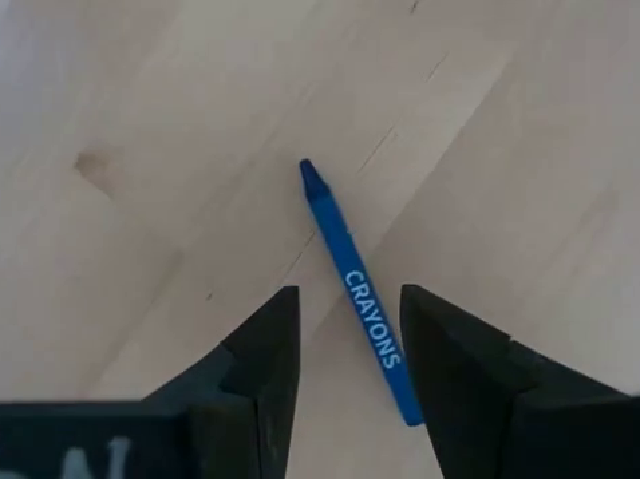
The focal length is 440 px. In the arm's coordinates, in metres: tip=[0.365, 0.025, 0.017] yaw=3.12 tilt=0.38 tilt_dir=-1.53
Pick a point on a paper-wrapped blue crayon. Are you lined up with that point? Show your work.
Paper-wrapped blue crayon: at (355, 299)
Where the gripper would land: (347, 299)
Error right in the picture ≈ 0.002 m
Error up in the picture ≈ 0.000 m
Picture right, in the arm's axes = (cos(yaw), sin(yaw)) = (cos(3.12), sin(3.12)) = (-1.000, 0.022)
Picture up, in the arm's axes = (-sin(yaw), cos(yaw)) = (-0.022, -1.000)
Move = error right · picture right + error up · picture up = 0.002 · (-1.000, 0.022) + 0.000 · (-0.022, -1.000) = (-0.002, 0.000) m
Target = tip + move = (0.365, 0.025) + (-0.002, 0.000) = (0.363, 0.025) m
Length of the move = √((-0.002)² + 0.000²) = 0.002 m
Lined up (within 0.02 m)? 0.002 < 0.02, so yes
